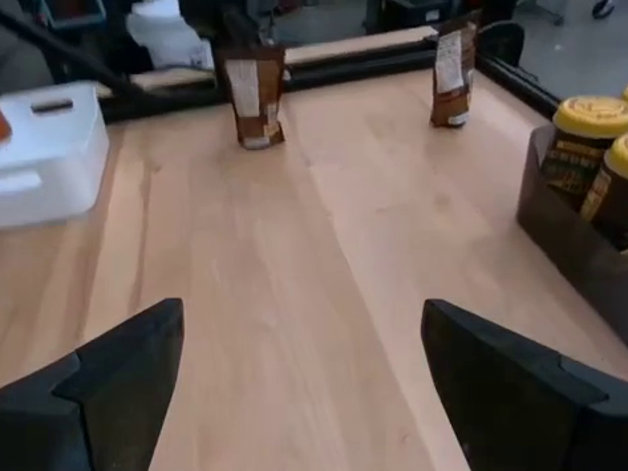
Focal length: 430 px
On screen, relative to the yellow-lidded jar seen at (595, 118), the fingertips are lower.
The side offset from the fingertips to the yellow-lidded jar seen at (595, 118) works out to 23 cm right.
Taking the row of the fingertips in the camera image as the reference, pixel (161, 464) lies below it.
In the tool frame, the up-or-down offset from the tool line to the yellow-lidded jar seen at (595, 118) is 3 cm up.
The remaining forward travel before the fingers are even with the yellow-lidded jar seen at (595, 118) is 22 cm.
